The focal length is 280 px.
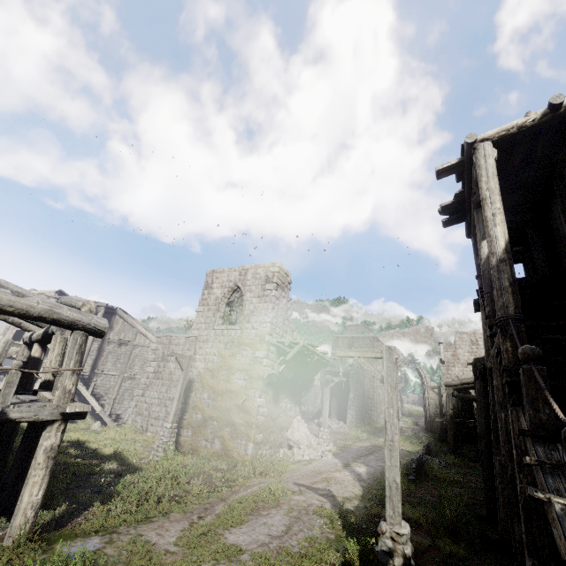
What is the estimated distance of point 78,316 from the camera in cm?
762

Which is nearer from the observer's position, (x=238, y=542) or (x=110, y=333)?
(x=238, y=542)

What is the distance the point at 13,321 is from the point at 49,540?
923 cm

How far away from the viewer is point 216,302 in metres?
19.2

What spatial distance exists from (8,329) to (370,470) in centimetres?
2975

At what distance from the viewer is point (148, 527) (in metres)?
6.79

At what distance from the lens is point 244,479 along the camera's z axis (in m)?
11.4

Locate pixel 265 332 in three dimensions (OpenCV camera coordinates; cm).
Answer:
(-100, 291, 1647)

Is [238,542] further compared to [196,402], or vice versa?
[196,402]

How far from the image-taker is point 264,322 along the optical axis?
16.9 m

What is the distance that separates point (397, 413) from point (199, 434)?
1292 centimetres

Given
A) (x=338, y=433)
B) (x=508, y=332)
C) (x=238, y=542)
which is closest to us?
(x=508, y=332)

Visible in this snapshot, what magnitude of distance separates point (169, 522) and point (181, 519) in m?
0.34

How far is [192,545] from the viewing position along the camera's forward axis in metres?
6.18

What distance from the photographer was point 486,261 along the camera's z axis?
335 inches

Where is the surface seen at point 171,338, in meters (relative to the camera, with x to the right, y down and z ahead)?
(-8.51, 4.20, 21.52)

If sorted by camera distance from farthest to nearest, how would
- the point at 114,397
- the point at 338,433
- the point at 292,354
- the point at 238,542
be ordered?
the point at 338,433, the point at 114,397, the point at 292,354, the point at 238,542

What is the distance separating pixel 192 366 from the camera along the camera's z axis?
17859mm

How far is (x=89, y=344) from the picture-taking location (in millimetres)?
24266

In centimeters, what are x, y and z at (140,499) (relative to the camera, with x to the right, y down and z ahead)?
(-444, 673, 880)

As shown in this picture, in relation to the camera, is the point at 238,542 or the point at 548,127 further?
the point at 548,127

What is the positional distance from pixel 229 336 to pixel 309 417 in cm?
2906

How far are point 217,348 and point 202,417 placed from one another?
13.0 ft
